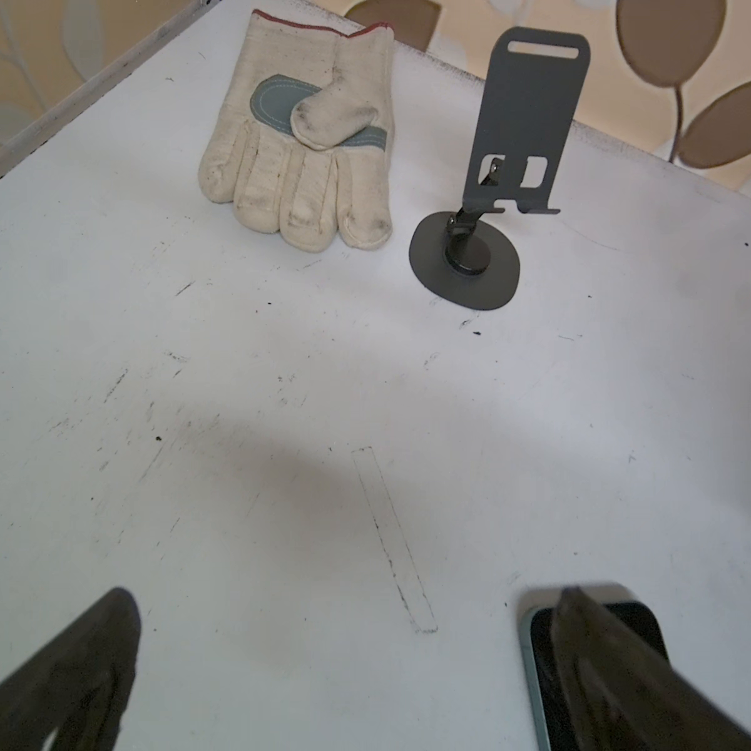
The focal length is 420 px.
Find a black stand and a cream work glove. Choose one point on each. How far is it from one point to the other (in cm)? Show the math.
Black stand: pixel (464, 259), depth ≈ 29.7 cm
Cream work glove: pixel (297, 152), depth ≈ 30.5 cm
Gap in the image plane ≈ 14.1 cm
Depth gap = 30.5 - 29.7 = 0.8 cm
Distance = √(gap in the image plane² + depth gap²) = √(14.1² + 0.8²) = 14.1 cm
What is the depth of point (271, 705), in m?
0.178
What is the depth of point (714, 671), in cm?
21.1
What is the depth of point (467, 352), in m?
0.271
